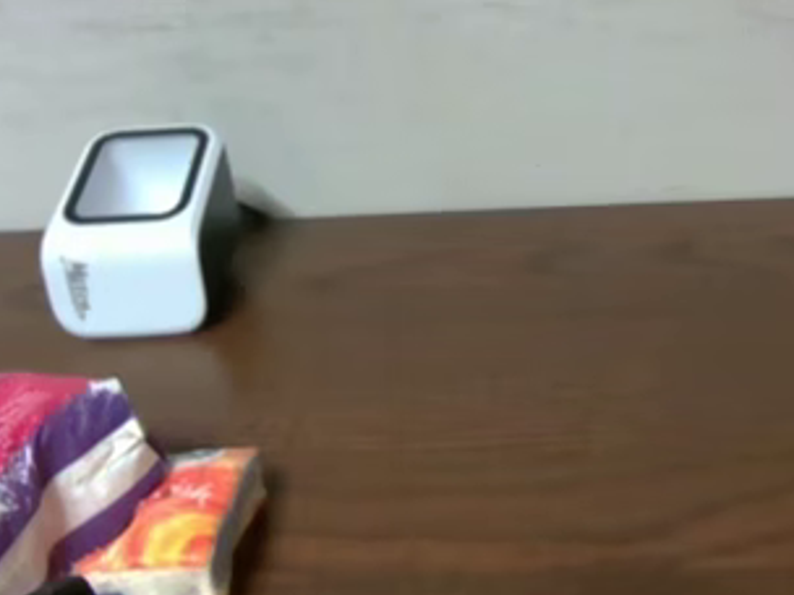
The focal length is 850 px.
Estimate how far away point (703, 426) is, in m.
0.39
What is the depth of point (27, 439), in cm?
28.4
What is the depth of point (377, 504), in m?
0.35
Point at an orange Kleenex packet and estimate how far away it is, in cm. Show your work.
Location: (155, 575)
Edges: (143, 501), (229, 577)
Size in pixels = √((229 − 143)² + (577 − 501)²) = 115 px
Real size ≈ 4.2 cm
Distance from the camera = focal length × real size ÷ size in pixels = 850 × 4.2 ÷ 115 = 31.0 cm
